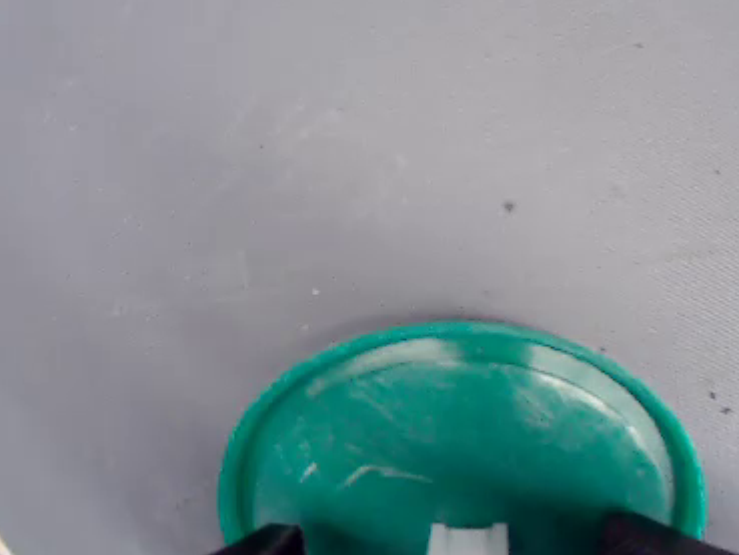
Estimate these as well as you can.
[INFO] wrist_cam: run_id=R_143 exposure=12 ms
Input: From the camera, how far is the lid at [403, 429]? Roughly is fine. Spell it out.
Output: three inches
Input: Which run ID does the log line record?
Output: R_143
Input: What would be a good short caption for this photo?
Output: Green plastic disc on a speckled grey surface
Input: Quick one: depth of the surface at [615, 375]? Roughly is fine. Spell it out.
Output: three inches
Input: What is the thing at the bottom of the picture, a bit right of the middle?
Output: A round green plastic lid or dish
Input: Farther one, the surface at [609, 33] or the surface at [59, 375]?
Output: the surface at [59, 375]
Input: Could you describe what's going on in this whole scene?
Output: A round green plastic object with a raised rim, like a lid or shallow dish, rests on a plain grey surface marked with small specks. Dark shapes, probably parts of a gripper, and a small whitish piece show at the bottom edge. The rest of the surface is empty.
